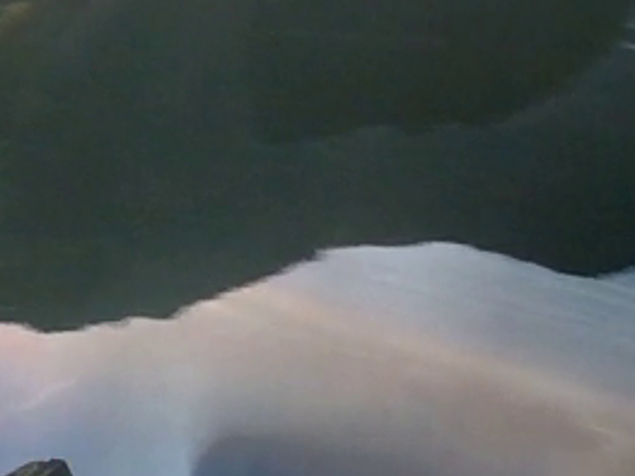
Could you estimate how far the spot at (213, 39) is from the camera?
The depth is 18.3 cm.
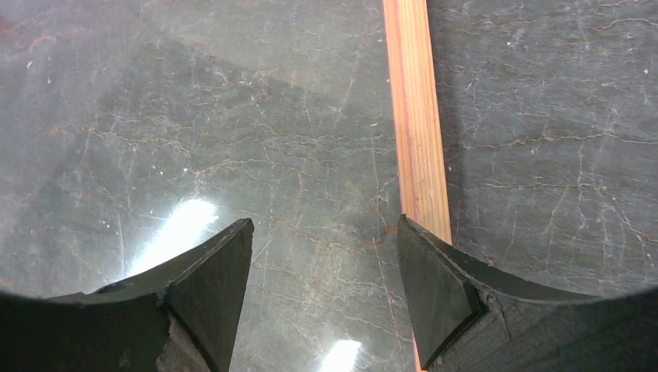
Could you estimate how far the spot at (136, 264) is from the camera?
The depth is 27.3 cm.
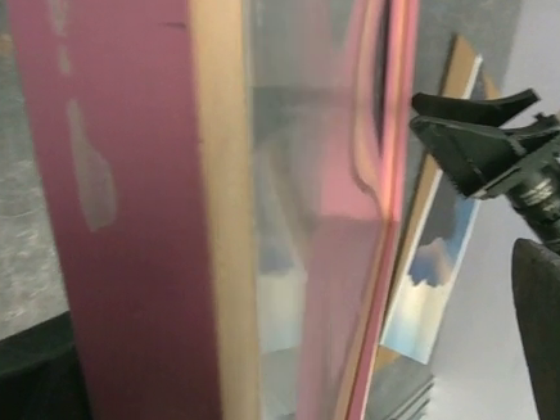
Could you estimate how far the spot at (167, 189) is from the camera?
The depth is 6.4 cm.
